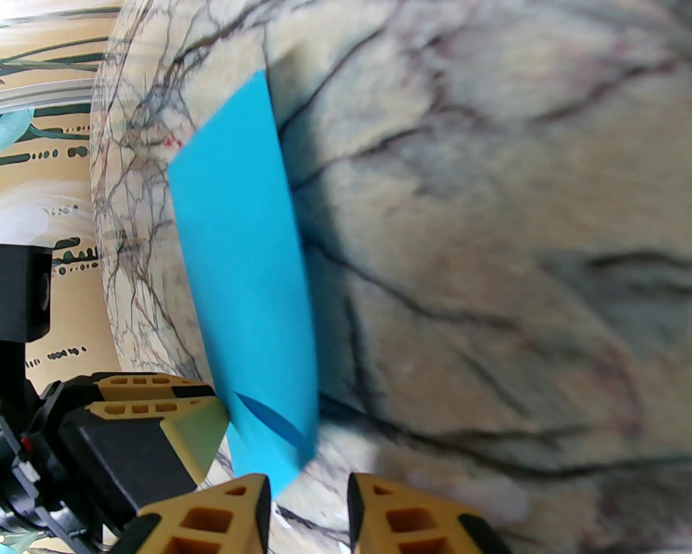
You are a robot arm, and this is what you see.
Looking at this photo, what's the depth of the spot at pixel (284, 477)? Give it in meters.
It's 0.124 meters away.
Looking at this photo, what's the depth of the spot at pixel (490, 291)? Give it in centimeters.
Depth: 6.1 centimeters.
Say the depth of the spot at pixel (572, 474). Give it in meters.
About 0.049 meters from the camera.
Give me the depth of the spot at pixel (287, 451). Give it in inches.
I'd estimate 4.5 inches.
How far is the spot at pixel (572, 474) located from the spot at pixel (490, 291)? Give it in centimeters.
It's about 4.3 centimeters.
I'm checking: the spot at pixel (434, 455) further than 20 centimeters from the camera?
Nope
